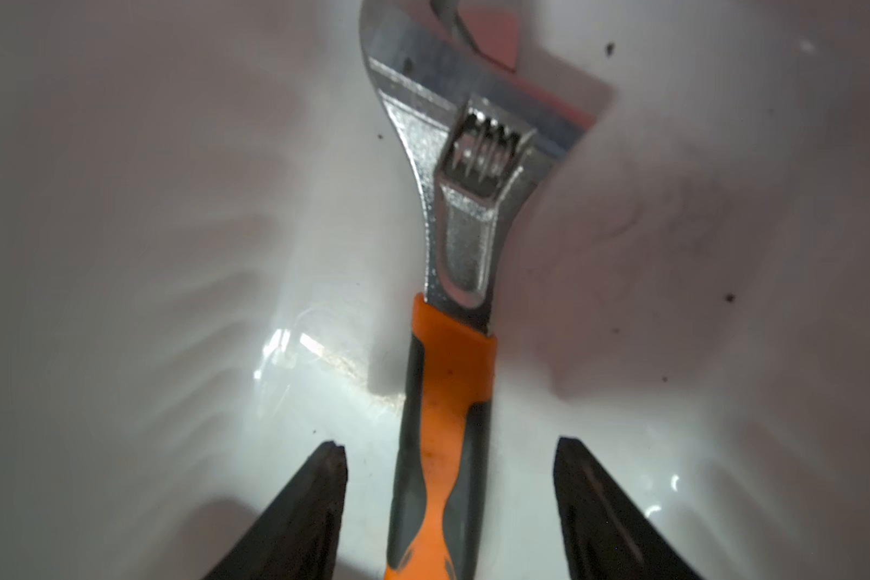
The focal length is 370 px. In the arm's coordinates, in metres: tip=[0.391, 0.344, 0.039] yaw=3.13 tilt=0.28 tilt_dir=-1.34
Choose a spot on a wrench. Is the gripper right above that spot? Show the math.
Wrench: pixel (448, 273)
Going straight down, the gripper lands at: (449, 445)
Gap right in the picture ≈ -0.002 m
Gap up in the picture ≈ 0.045 m
Picture right, in the arm's axes = (cos(yaw), sin(yaw)) = (cos(3.13), sin(3.13)) = (-1.000, 0.012)
Picture up, in the arm's axes = (-sin(yaw), cos(yaw)) = (-0.012, -1.000)
Move = gap right × picture right + gap up × picture up = -0.002 × (-1.000, 0.012) + 0.045 × (-0.012, -1.000) = (0.001, -0.045) m
Goal = tip + move = (0.391, 0.344) + (0.001, -0.045) = (0.392, 0.299) m
Distance to move = √(0.001² + (-0.045)²) = 0.045 m
Lined up (within 0.02 m)? 0.045 ≥ 0.02, so no
